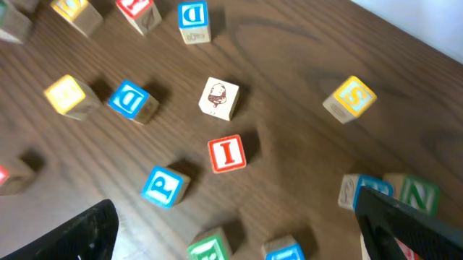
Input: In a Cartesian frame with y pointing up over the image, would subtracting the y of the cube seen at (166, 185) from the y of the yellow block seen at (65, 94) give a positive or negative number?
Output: positive
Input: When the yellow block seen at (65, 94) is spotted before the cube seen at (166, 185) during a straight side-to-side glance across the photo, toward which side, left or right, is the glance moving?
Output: right
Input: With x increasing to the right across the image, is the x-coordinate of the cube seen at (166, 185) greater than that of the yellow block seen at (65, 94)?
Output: yes
